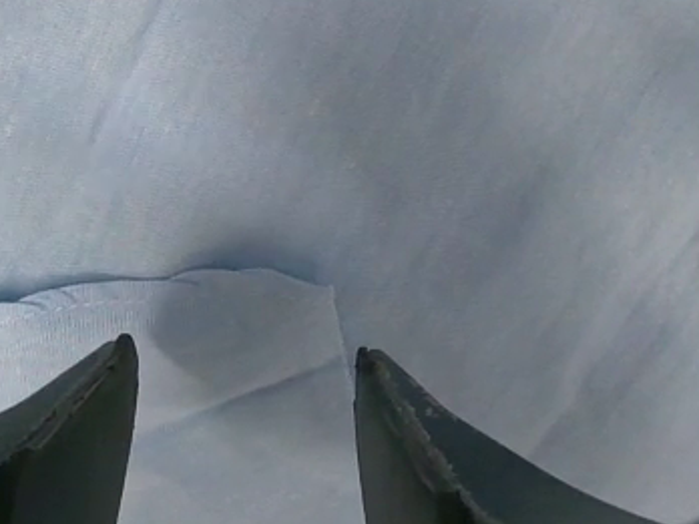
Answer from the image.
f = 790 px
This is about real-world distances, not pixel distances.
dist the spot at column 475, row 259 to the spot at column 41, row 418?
10 centimetres.

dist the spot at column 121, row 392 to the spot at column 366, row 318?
6 centimetres.

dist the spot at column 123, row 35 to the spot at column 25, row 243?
5 centimetres.

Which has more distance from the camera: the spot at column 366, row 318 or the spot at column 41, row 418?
The spot at column 366, row 318.

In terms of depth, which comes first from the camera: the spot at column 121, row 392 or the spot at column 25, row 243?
The spot at column 121, row 392.

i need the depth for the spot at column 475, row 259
17 centimetres.

